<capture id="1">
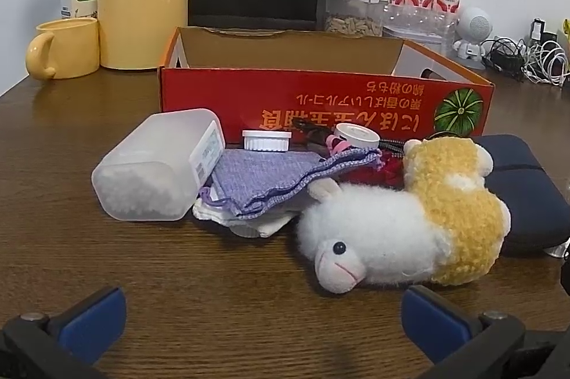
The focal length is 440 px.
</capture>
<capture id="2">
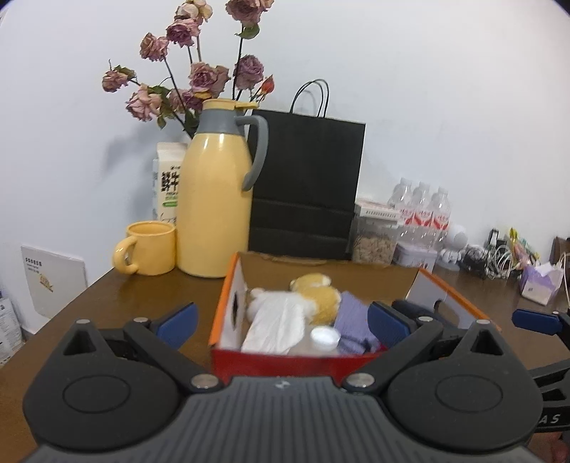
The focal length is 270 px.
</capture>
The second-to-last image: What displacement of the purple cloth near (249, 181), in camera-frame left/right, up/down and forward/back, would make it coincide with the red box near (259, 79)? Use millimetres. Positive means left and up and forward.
-5, 86, 73
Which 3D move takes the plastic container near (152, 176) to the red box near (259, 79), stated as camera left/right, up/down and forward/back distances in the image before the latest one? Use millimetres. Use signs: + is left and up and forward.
-62, 83, 105
